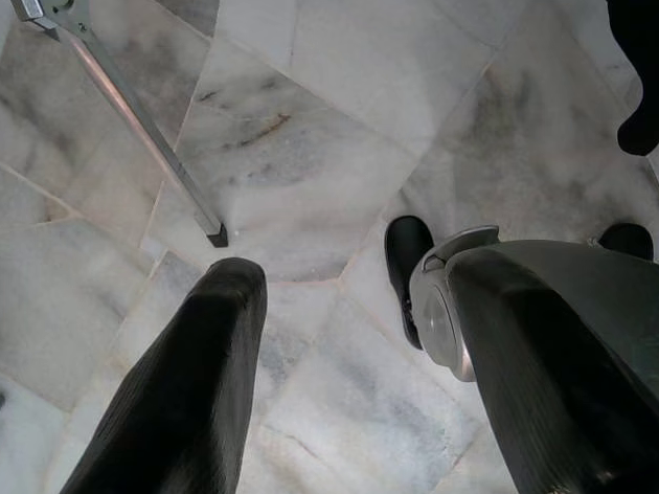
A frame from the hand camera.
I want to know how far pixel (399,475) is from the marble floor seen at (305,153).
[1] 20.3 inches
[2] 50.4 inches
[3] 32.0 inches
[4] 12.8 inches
1
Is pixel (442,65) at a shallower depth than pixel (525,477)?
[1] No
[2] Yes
1
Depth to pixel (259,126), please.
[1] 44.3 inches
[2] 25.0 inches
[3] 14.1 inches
2
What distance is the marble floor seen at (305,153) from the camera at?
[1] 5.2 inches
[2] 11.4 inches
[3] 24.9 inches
3
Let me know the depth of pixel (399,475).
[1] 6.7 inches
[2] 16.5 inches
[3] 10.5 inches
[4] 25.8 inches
4
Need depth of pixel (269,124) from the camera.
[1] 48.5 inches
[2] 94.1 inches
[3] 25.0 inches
3
